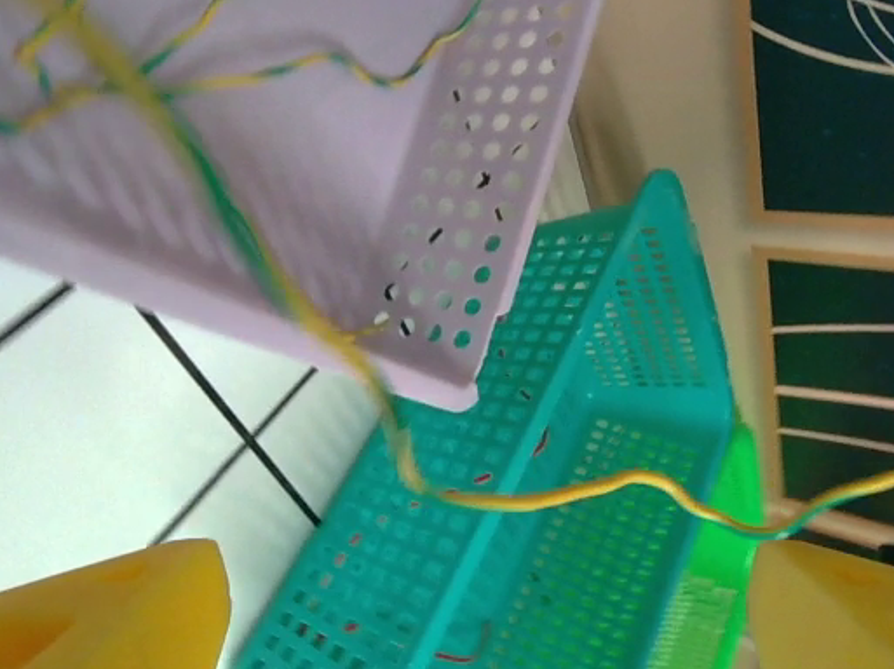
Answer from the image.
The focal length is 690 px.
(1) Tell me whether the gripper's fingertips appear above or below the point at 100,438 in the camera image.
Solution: below
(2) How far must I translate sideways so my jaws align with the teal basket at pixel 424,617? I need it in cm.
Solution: left by 2.1 cm
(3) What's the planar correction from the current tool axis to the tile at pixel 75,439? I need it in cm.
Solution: left by 14.1 cm, down by 7.0 cm
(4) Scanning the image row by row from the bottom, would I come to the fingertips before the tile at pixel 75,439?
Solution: yes
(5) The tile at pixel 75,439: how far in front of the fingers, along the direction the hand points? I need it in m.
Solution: about 0.124 m
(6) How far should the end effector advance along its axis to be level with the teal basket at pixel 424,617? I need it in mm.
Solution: about 103 mm
